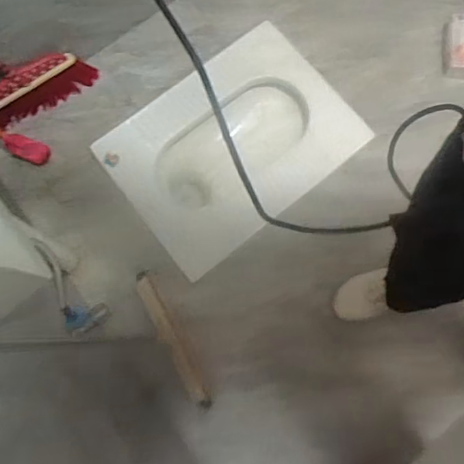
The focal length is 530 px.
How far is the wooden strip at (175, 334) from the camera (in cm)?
118.2
